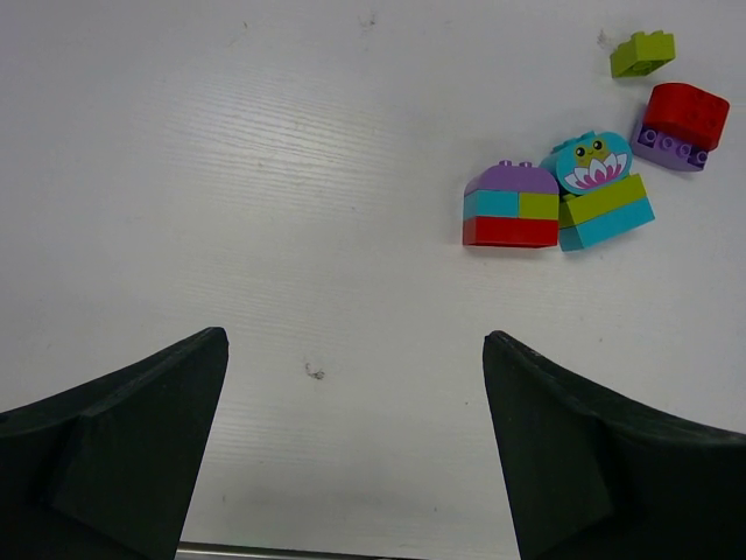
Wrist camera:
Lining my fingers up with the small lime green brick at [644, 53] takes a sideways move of 0.211m to the right.
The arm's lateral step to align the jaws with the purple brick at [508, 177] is 0.105m to the right.
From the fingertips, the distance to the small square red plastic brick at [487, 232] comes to 0.206m.
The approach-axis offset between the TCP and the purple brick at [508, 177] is 0.187m.
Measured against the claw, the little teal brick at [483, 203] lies right.
